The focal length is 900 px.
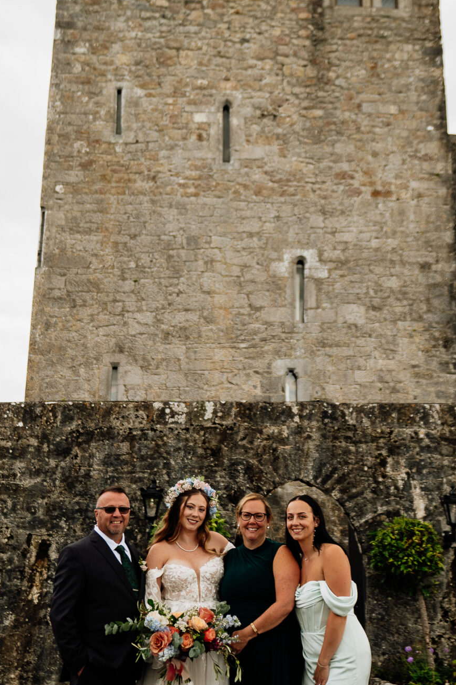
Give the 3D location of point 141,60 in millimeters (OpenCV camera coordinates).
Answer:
(-1449, -4696, 14640)

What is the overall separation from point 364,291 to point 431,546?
21.8 feet

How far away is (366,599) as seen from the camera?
8.67 metres

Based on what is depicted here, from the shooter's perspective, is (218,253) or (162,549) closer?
(162,549)

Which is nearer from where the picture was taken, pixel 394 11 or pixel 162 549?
pixel 162 549

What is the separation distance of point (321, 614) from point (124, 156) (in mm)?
11113

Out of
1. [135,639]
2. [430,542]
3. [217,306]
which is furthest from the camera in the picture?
[217,306]

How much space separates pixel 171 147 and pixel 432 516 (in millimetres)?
8071

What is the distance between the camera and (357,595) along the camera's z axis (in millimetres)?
4634

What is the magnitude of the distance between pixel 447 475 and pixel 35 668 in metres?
4.19

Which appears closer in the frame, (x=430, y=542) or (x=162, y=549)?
(x=162, y=549)

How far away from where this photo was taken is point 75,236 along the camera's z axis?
14258 millimetres

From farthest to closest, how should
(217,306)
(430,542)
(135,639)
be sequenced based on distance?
1. (217,306)
2. (430,542)
3. (135,639)

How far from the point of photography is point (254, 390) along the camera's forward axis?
46.2ft

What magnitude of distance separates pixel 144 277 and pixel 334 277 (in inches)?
121

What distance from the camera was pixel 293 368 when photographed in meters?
14.2

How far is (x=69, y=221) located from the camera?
14277 mm

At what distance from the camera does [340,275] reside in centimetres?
1456

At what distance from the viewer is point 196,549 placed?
472cm

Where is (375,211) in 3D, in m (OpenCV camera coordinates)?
(2.47, -2.18, 14.73)

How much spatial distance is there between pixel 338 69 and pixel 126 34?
143 inches

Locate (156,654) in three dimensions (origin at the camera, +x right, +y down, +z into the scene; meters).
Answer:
(-0.33, 1.42, 4.30)

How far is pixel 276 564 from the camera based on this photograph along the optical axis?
176 inches
